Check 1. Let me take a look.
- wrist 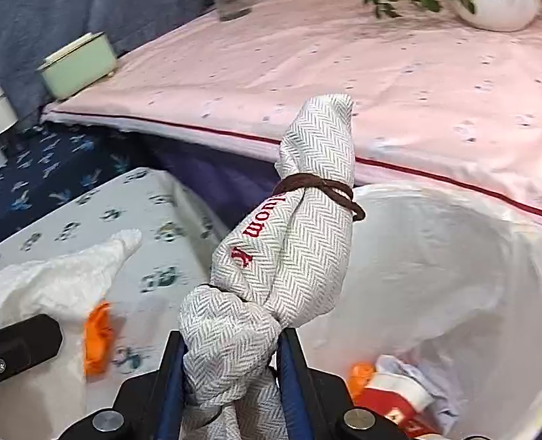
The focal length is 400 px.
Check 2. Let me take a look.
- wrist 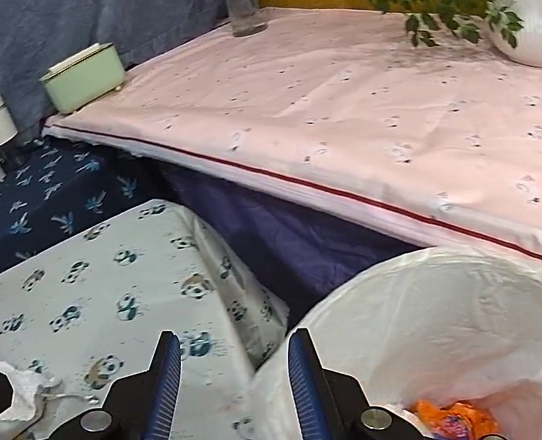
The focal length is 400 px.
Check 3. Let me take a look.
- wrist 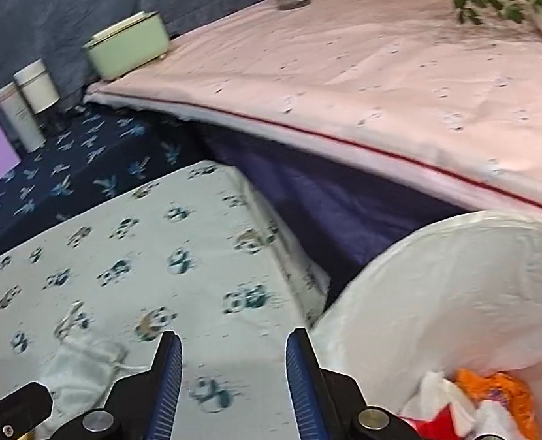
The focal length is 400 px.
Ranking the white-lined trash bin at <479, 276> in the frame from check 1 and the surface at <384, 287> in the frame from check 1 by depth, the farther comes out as the surface at <384, 287> in the frame from check 1.
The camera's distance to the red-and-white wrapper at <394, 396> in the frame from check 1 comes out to 35.9 centimeters.
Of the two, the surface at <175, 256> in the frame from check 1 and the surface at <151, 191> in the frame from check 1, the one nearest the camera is the surface at <175, 256> in the frame from check 1.
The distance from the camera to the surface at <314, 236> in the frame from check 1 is 12.4 centimeters.
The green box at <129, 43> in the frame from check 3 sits 82.9 centimeters from the camera.
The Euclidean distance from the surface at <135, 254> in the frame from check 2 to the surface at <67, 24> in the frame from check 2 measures 81.3 centimeters.
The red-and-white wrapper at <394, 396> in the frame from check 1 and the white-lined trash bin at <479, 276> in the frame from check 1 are 14.3 centimeters apart.
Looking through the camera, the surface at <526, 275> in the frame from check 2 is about 25.4 centimeters away.
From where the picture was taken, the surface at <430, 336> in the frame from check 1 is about 40.0 centimeters away.
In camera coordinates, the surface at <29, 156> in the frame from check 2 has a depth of 93.1 centimeters.
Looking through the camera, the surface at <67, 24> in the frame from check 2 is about 87.0 centimeters away.
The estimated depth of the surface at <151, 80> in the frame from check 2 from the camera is 86.9 centimeters.
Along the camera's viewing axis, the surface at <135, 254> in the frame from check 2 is 41.1 centimeters out.
